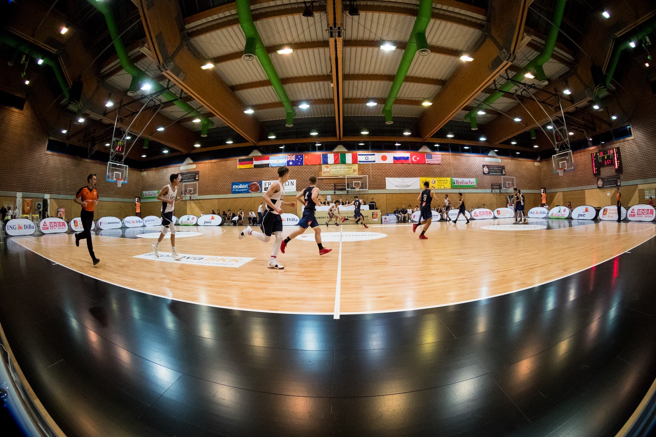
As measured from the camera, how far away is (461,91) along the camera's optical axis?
11.1m

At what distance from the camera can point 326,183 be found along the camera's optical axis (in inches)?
734

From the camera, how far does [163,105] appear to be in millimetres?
14116

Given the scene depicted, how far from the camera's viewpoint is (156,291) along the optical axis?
9.37 feet

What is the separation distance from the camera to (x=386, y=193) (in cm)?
1847

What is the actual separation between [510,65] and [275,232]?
13.8 m

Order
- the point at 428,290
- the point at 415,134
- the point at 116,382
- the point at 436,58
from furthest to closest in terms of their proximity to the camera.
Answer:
1. the point at 415,134
2. the point at 436,58
3. the point at 428,290
4. the point at 116,382

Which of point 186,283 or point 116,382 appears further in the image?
point 186,283

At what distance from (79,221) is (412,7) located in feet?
60.5

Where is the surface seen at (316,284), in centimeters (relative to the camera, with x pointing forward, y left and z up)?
(305, 13, -84)

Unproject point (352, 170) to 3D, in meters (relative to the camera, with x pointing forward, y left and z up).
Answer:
(18.40, -2.08, 3.90)

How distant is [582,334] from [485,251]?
12.3ft

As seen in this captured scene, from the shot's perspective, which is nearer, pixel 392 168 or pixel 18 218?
pixel 18 218

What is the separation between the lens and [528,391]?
1.03 metres

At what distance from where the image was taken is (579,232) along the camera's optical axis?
7448mm

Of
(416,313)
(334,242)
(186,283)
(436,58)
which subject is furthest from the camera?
(436,58)

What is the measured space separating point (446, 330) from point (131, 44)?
1332 centimetres

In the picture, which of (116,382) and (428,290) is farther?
(428,290)

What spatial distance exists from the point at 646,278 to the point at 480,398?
3.39 meters

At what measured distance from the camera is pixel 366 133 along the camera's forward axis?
17392 millimetres

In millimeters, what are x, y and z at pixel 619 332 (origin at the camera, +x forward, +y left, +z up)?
(1487, -1942, -751)

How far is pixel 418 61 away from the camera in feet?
35.3

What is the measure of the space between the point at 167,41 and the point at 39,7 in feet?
31.6
